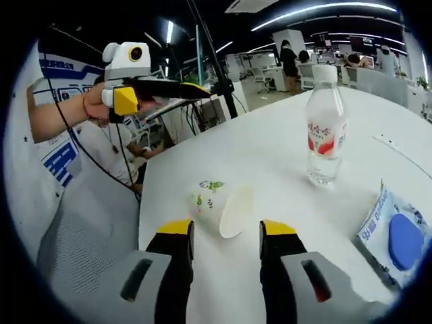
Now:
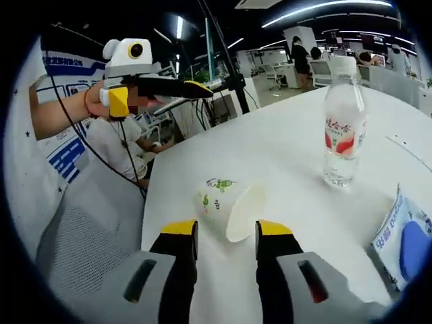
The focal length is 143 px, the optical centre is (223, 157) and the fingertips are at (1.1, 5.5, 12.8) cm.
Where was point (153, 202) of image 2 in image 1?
[148, 204]
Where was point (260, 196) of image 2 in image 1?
[248, 196]
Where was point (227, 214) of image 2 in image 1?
[219, 213]
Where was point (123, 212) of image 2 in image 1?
[117, 216]
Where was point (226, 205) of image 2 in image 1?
[218, 204]
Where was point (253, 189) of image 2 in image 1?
[241, 190]
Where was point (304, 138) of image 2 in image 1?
[290, 141]
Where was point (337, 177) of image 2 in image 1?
[320, 176]
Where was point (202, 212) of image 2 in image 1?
[196, 212]
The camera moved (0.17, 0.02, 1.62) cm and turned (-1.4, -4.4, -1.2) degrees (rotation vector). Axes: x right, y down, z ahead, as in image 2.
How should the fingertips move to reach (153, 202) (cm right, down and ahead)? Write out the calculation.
Same point in image 1: (148, 204)
Lens distortion: too large to triangulate
Depth ≈ 26.8 cm
Right of the camera ≈ -15.1 cm
Down from the camera ≈ 9.6 cm
Offset = (right, down, depth) − fingertips = (-15.1, 9.6, 26.8) − (1.1, 5.5, 12.8) = (-16.2, 4.1, 14.0) cm
Between the fingers? no
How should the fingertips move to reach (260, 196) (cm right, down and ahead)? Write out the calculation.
Same point in image 1: (248, 196)
Lens distortion: small
Without the rotation = (248, 196) rotated by (1.4, 4.4, 1.2) degrees = (258, 194)
Shift in x = 258 − 260 = -2 px, too small to triangulate
Depth ≈ 15.7 cm
Right of the camera ≈ 4.3 cm
Down from the camera ≈ 4.6 cm
Offset = (right, down, depth) − fingertips = (4.3, 4.6, 15.7) − (1.1, 5.5, 12.8) = (3.2, -0.9, 2.9) cm
Between the fingers? no
